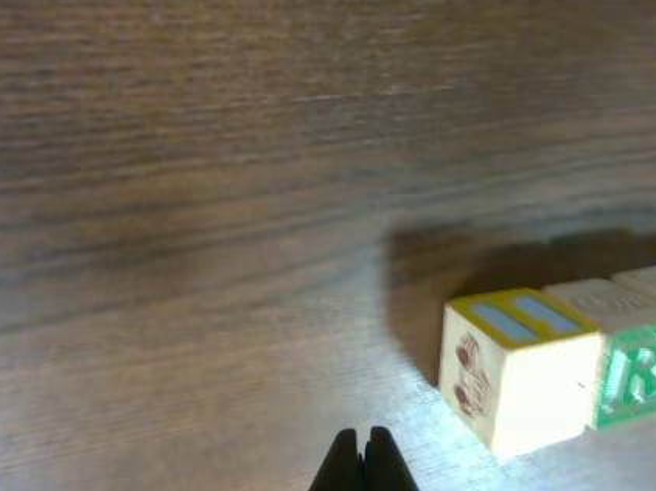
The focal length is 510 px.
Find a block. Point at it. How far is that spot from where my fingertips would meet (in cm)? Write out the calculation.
Where the fingertips would meet: at (362, 455), depth ≈ 9.5 cm
Block: at (519, 344), depth ≈ 12.0 cm
Forward = object depth − fingertip depth = 12.0 − 9.5 = 2.5 cm
Right of the fingertips ≈ 3.7 cm
Down from the fingertips ≈ -1.8 cm
Total distance = √(forward² + right² + down²) = √(2.5² + 3.7² + (-1.8)²) = 4.8 cm
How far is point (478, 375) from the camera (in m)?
0.129
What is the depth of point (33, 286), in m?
0.102
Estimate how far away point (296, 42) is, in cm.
10.5
